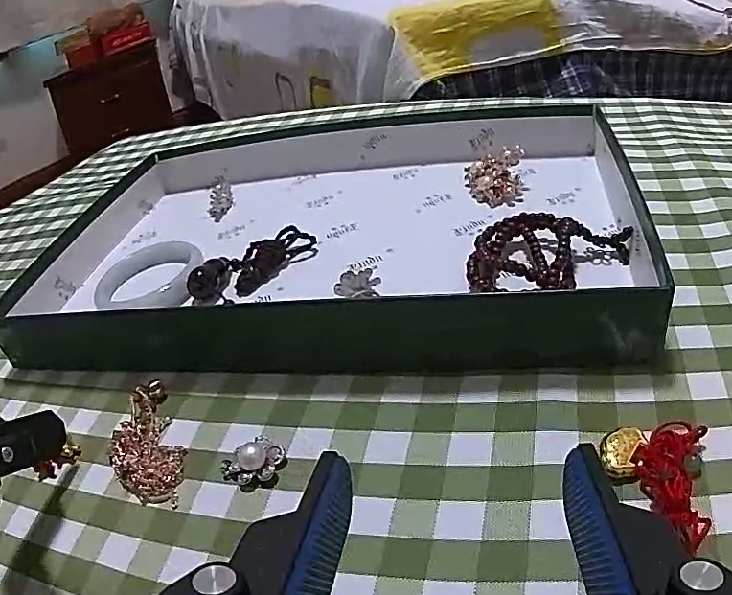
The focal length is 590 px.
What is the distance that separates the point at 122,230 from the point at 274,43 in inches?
26.51

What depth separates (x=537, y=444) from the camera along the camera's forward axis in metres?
0.186

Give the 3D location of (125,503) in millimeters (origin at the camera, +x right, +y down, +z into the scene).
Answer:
(-93, 75, 200)

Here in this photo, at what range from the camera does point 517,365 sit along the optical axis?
21.6 centimetres

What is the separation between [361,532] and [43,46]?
2621 millimetres

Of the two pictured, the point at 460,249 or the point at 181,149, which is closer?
the point at 460,249

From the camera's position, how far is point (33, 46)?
205.4 centimetres

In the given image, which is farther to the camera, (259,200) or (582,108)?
(259,200)

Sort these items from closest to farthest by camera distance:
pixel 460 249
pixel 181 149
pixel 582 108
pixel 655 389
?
pixel 655 389 → pixel 460 249 → pixel 582 108 → pixel 181 149

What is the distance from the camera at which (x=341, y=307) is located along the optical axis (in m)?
0.213

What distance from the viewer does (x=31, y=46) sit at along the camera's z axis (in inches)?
80.85

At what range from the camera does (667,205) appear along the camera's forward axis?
0.300m

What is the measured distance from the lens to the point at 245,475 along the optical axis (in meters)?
0.196

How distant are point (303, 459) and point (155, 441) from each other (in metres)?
0.066

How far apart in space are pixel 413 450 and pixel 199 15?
6.329ft

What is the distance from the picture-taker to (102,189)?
51.3 cm

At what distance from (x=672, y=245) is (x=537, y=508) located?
17.0cm

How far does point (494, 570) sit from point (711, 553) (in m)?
0.064

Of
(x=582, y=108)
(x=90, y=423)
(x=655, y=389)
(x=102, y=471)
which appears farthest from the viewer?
(x=582, y=108)

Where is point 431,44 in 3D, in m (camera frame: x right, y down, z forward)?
(0.064, -0.276, 0.598)

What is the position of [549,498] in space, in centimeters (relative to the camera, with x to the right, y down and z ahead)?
(5.5, 6.2, 16.8)

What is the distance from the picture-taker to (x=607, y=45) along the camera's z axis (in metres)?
0.667

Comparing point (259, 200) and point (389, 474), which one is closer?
point (389, 474)
